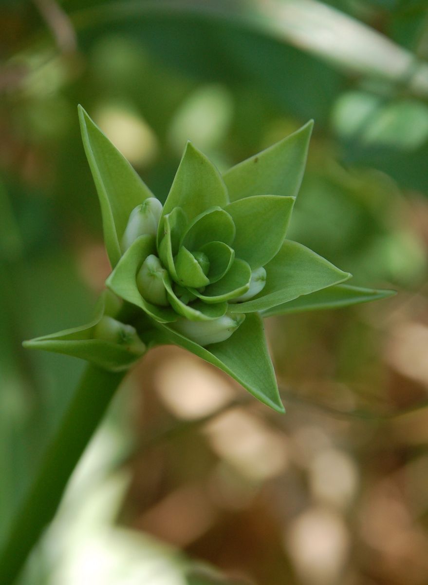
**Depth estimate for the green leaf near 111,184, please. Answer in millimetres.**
211 mm

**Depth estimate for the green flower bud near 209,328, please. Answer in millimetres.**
199 mm

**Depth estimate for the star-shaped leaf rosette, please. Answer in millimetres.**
203 mm

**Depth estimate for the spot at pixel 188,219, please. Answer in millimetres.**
213 mm

